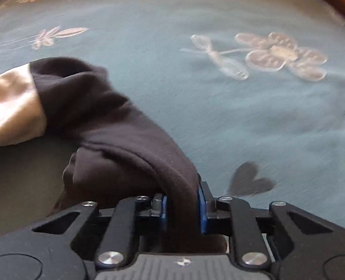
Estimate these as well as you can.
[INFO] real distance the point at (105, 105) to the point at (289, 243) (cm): 16
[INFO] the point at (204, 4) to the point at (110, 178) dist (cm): 47
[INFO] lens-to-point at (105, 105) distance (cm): 18
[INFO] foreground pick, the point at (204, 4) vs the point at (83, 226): point at (83, 226)
